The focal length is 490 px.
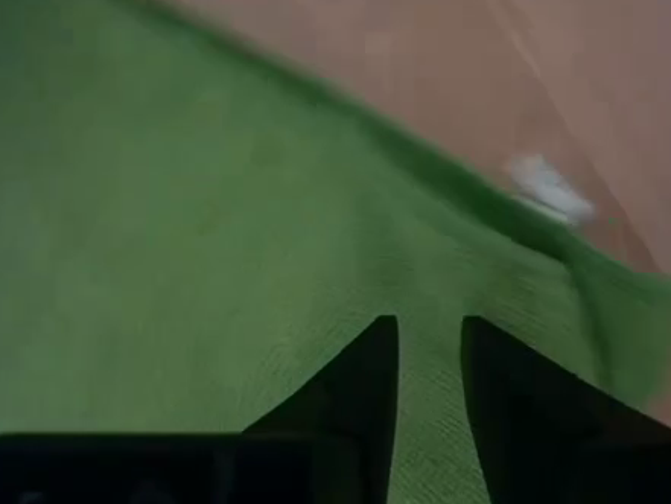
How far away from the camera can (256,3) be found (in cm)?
15.1

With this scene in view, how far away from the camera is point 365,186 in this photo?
0.439 feet

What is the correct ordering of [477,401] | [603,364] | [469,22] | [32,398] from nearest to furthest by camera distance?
[477,401] → [603,364] → [469,22] → [32,398]

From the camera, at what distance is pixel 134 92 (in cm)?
15.7

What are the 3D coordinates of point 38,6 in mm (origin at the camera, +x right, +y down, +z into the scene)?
(-94, -79, 170)

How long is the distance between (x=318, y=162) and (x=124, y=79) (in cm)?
6.9

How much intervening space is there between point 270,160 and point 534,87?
0.075m

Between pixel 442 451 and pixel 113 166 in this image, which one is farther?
pixel 113 166

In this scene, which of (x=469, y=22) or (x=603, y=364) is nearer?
(x=603, y=364)

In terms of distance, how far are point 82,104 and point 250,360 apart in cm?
9.6

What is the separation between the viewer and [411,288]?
0.417 ft

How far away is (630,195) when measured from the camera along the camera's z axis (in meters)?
0.116

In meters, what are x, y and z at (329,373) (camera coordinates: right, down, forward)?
(-0.001, 0.019, 0.076)

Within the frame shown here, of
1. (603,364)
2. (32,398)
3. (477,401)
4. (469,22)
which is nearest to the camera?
(477,401)

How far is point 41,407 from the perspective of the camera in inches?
5.99

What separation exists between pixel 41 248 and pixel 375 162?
0.104 metres

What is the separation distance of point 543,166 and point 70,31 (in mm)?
151

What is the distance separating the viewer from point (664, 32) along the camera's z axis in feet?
0.389

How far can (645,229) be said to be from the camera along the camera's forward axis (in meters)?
0.114

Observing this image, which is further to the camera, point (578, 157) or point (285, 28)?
point (285, 28)

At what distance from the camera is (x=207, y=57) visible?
15.2cm

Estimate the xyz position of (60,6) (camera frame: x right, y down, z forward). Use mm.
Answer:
(-87, -78, 168)

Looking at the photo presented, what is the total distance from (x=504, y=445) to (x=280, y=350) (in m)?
0.073
